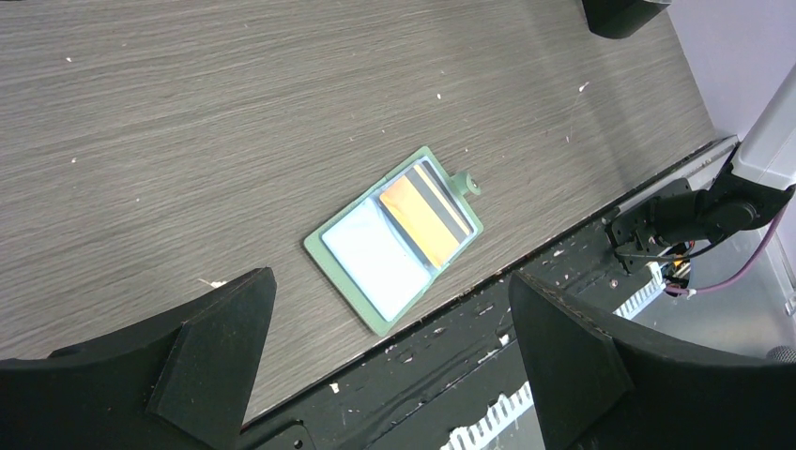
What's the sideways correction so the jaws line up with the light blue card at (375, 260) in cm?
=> Roughly 1.5 cm left.
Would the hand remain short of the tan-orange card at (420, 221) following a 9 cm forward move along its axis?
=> Yes
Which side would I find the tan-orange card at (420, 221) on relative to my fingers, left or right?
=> Hmm, right.
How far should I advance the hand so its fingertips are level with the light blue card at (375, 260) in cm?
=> 12.1 cm along the approach axis.
